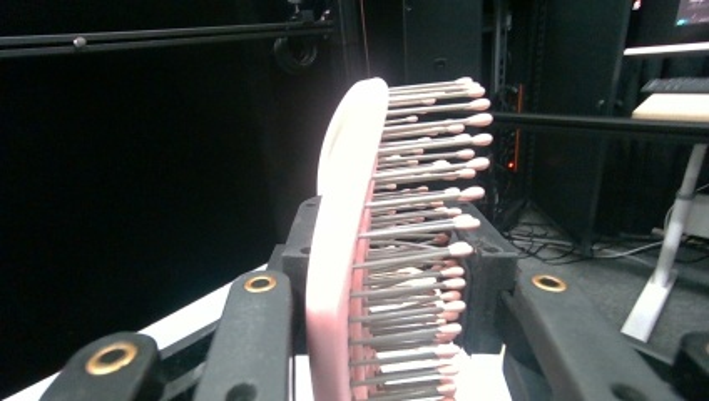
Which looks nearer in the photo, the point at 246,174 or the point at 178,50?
the point at 178,50

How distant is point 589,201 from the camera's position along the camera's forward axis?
1419mm

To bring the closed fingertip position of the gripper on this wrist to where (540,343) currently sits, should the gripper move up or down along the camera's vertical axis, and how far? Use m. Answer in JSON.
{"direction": "down", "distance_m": 0.018}

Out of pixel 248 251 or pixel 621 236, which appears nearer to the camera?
pixel 248 251

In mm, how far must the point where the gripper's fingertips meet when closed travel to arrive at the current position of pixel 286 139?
1231

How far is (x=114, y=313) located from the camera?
1017mm

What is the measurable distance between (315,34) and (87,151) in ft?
2.45

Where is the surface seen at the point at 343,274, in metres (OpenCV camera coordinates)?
(-0.002, 0.014, 0.069)

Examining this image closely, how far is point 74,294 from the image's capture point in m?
0.94

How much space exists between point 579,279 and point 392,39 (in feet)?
4.01

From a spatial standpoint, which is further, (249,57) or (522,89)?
(522,89)

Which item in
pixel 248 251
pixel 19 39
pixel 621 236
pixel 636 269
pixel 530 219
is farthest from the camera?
pixel 530 219

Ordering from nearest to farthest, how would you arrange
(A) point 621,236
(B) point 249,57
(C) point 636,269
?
(B) point 249,57 → (C) point 636,269 → (A) point 621,236

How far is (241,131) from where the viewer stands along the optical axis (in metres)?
1.17

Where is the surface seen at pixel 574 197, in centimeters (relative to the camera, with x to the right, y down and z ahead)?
(92.1, -0.9, 150.9)

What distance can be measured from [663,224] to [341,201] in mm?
2011

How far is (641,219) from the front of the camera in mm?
1614

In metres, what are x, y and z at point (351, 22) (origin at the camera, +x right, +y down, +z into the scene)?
(-0.006, -0.606, 1.234)

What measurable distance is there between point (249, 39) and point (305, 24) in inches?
8.37

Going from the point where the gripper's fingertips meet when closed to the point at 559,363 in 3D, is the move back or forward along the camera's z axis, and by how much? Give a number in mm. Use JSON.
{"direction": "back", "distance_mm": 58}

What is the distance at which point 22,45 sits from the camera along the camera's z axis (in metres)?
0.74

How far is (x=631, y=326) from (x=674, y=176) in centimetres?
69.8

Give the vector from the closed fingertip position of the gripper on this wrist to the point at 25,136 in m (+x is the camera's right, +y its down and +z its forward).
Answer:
(-0.742, -0.150, 0.695)

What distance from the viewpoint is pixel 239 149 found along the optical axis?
1183 millimetres

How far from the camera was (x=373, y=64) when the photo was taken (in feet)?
4.42

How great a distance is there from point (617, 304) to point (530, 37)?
1.16m

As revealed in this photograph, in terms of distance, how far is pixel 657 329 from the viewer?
1.21 m
